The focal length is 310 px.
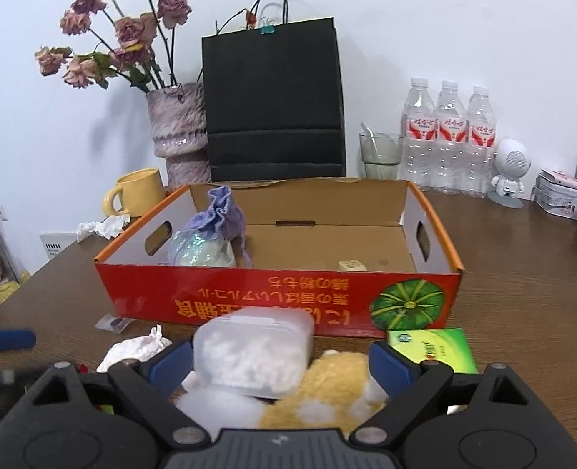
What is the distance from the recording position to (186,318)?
0.28 metres

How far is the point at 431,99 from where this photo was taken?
51.3 cm

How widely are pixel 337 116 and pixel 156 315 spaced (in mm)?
413

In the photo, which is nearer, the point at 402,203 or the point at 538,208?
the point at 402,203

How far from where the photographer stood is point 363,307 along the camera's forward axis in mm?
232

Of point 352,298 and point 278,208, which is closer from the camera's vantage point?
point 352,298

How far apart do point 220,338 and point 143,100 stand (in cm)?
73.7

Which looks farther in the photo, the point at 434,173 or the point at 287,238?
the point at 434,173

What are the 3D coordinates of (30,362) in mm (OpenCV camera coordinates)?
(-285, 130, 229)

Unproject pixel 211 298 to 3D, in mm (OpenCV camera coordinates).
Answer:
(-65, 54, 253)

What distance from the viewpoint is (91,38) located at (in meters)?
0.60

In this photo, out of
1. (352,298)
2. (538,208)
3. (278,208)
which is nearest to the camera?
(352,298)

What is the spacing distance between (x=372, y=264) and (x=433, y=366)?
278mm

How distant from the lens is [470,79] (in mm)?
493

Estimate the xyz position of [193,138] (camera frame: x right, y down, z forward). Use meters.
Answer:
(-0.191, -0.199, 0.591)

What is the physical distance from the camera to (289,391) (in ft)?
0.51

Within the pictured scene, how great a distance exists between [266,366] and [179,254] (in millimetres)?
182

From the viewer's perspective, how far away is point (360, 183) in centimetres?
41.7

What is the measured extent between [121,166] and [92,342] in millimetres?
671

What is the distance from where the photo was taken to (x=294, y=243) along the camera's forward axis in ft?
1.36

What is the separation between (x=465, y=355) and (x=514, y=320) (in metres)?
0.11

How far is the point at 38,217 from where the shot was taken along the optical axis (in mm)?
996

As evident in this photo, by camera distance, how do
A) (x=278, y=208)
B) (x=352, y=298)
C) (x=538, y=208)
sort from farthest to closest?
1. (x=538, y=208)
2. (x=278, y=208)
3. (x=352, y=298)
